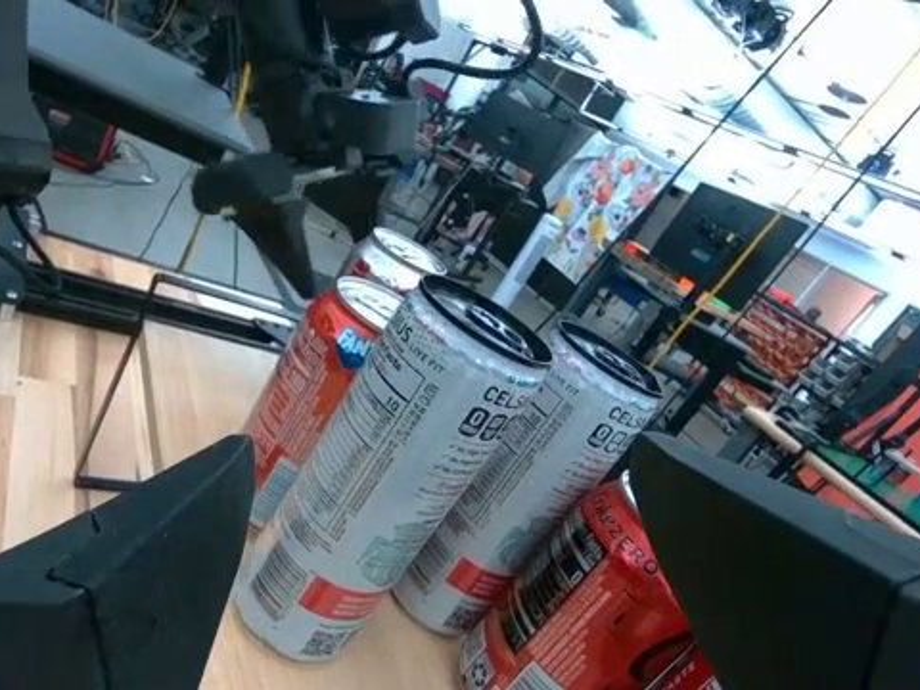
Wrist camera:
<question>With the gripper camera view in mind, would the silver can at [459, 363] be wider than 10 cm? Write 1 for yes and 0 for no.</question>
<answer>0</answer>
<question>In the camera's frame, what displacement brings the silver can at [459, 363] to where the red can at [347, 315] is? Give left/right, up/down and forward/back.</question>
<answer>left: 4 cm / up: 2 cm / forward: 6 cm</answer>
